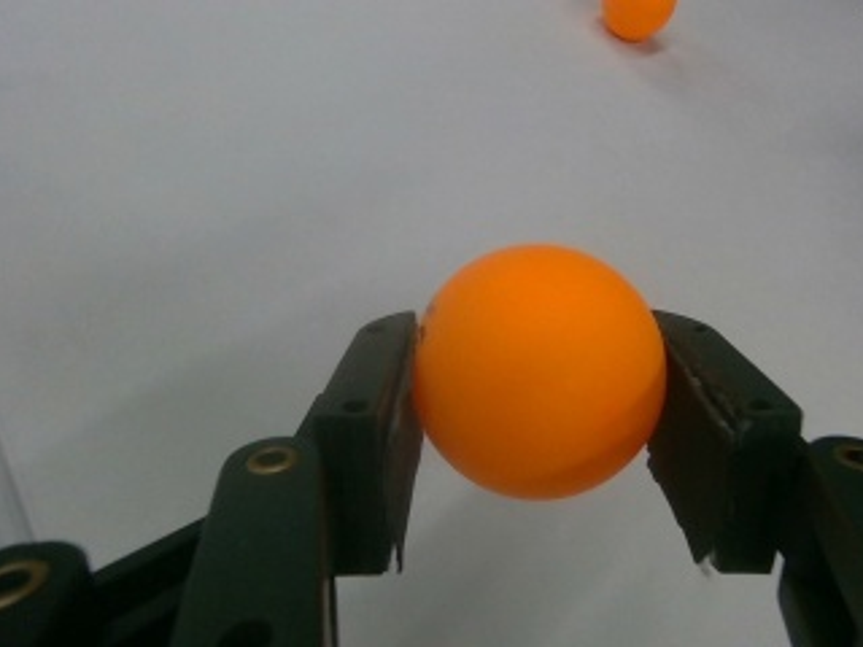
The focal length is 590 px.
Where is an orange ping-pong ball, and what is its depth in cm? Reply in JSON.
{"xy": [540, 351], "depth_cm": 7.1}
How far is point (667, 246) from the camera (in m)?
0.243
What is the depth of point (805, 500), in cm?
6.6
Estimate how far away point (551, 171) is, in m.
0.252
